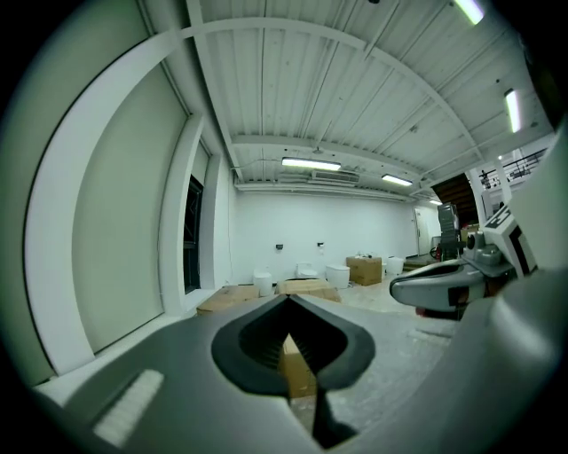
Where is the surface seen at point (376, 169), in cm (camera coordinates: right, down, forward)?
(216.9, -138.9, 260.9)

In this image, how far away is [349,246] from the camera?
10.724 ft

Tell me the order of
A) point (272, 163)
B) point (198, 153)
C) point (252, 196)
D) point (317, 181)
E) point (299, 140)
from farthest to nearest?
point (252, 196)
point (317, 181)
point (272, 163)
point (299, 140)
point (198, 153)

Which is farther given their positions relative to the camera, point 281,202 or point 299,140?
point 281,202

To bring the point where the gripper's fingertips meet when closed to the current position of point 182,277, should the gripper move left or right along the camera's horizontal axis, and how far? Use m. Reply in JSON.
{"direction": "left", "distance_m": 0.853}

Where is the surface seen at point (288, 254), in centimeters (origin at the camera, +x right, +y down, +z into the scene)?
(12.7, 57.5, 307.6)

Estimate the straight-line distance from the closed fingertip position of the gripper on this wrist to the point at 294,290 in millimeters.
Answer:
1054

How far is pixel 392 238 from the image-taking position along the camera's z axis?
11.326ft

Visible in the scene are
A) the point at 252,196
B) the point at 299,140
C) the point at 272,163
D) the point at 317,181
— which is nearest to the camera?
the point at 299,140

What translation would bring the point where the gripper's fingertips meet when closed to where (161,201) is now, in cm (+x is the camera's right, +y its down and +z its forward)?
(-103.5, -28.6, 77.8)

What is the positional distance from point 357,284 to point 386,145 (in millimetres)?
2931

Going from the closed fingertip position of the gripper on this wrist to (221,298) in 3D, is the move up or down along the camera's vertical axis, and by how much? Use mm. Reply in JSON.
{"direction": "down", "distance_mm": 581}

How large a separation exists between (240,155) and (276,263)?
238.5 cm

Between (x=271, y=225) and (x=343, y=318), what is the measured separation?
3.063m

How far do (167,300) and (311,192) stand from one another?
332.4cm

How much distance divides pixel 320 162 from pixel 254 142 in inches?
44.94

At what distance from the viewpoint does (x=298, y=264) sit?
2.831 m

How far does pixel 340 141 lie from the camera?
1970 millimetres

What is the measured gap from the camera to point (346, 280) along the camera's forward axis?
8.485 feet

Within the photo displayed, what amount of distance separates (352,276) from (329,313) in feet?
11.273

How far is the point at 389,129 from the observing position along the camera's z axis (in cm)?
154.2

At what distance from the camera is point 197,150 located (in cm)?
141.7

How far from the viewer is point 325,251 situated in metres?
3.188

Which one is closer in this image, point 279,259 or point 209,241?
point 209,241

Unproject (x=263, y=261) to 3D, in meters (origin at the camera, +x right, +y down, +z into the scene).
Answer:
(-0.456, 0.720, 2.964)

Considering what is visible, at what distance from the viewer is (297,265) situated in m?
2.841
